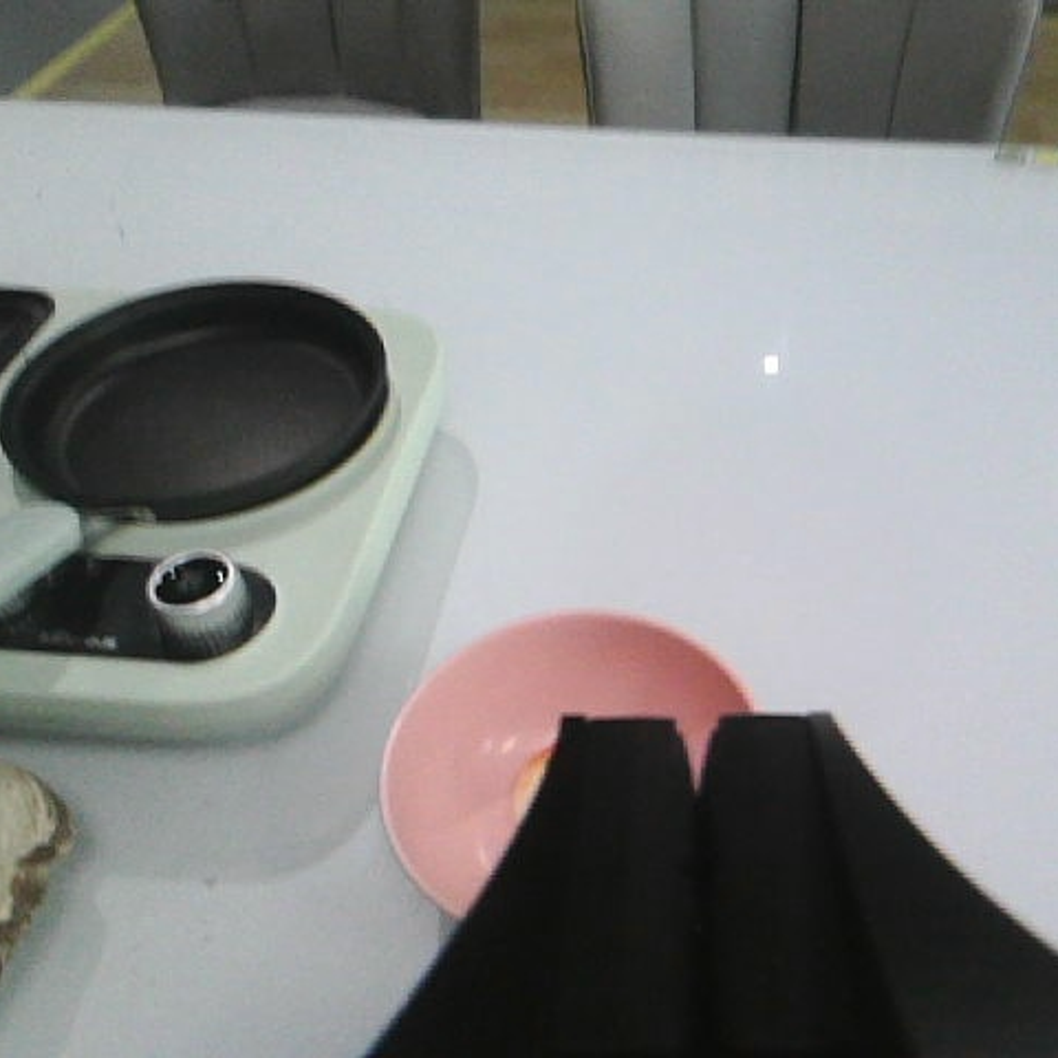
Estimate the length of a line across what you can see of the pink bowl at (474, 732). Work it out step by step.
Physical span ~ 13.0 cm
Edges: (388, 825), (696, 644)
Span in the image = sqrt((696 - 388)**2 + (825 - 644)**2) = 357 px
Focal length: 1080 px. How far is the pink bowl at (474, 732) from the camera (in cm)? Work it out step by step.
Depth = focal length * physical span / span in the image = 1080 * 13.0 / 357 = 39.3 cm
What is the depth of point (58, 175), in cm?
78.6
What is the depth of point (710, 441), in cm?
59.7
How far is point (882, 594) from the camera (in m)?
0.522
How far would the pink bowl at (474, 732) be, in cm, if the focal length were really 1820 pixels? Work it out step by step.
Depth = focal length * physical span / span in the image = 1820 * 13.0 / 357 = 66.3 cm
